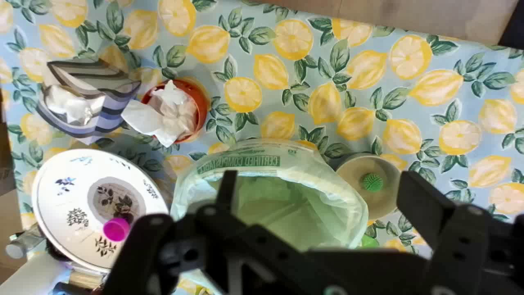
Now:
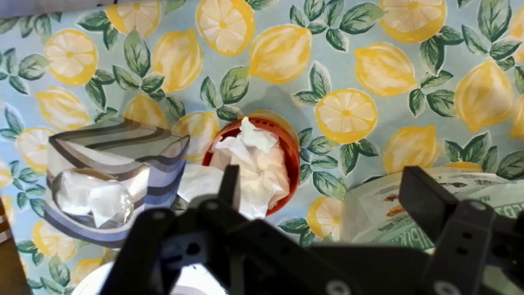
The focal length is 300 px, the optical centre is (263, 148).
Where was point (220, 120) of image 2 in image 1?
[163, 76]
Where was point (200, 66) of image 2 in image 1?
[155, 37]
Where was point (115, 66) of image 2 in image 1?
[98, 21]
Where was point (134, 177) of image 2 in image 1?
[95, 99]
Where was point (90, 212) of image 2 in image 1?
[65, 113]
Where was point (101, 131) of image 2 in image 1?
[81, 65]
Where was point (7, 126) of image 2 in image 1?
[14, 41]
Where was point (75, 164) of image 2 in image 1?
[61, 82]
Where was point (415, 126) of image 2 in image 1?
[283, 112]
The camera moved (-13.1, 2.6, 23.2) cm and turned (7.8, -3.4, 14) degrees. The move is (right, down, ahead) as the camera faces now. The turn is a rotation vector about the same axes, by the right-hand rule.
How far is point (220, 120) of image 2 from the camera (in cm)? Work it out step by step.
Same point in image 1: (163, 76)
Lens distortion: small
Corrected for the turn = (163, 76) rotated by (-7.8, 3.4, -14) degrees = (175, 142)
Parallax in x = 175 − 220 = -45 px
Pixels from centre = 175 − 263 = -88 px
Depth = (focal length × move right − pixels from centre × move ahead) / parallax = (300 × (-13.1) − (-88) × 23.2) / (-45) = (-3930 − (-2041.6)) / (-45) = -1888.4 / (-45) = 42.0 cm
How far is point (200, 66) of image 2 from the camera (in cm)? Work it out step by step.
Same point in image 1: (155, 37)
Lens distortion: small
Corrected for the turn = (155, 37) rotated by (-7.8, 3.4, -14) degrees = (160, 108)
Parallax in y = 108 − 66 = 42 px
Pixels from centre = 108 − 148 = -40 px
Depth = (focal length × move down − pixels from centre × move ahead) / parallax = (300 × 2.6 − (-40) × 23.2) / 42 = (780 − (-928)) / 42 = 1708 / 42 = 40.7 cm
